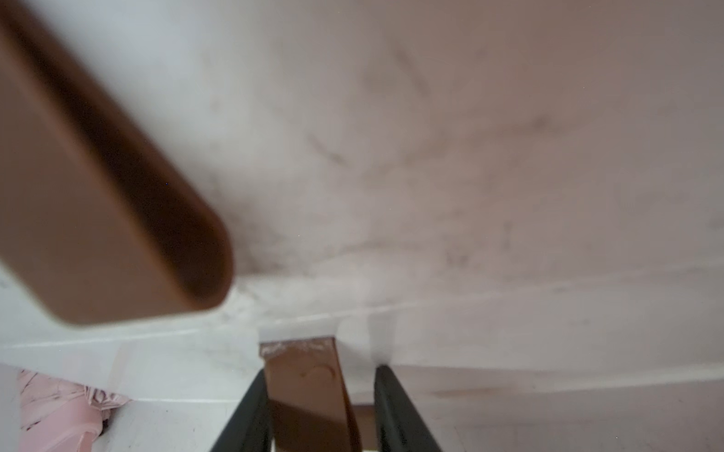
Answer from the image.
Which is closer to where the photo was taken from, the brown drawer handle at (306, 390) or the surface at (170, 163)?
The surface at (170, 163).
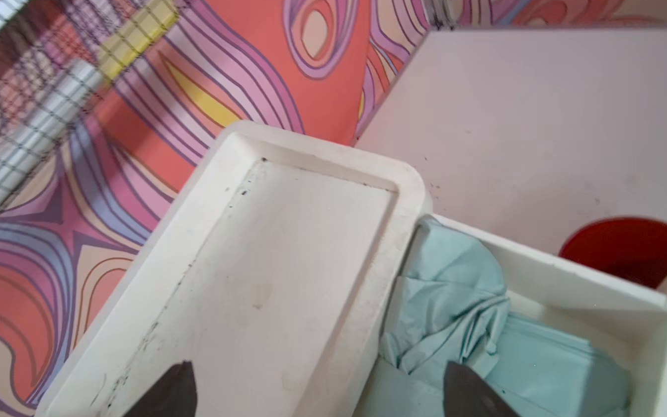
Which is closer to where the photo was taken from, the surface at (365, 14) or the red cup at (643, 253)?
The red cup at (643, 253).
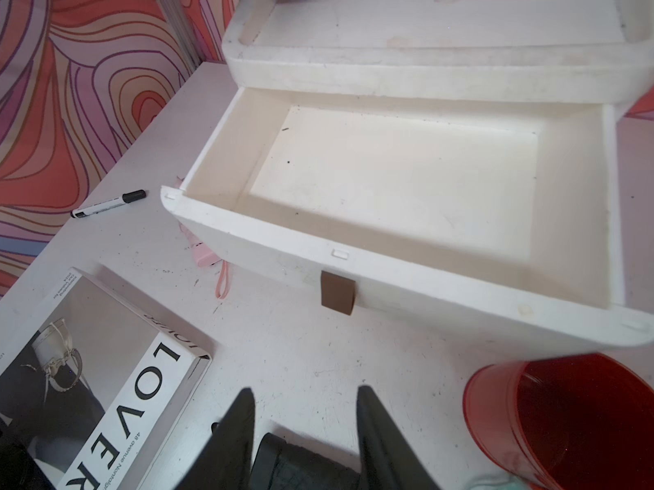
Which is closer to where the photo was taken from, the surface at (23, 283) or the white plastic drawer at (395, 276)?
The white plastic drawer at (395, 276).
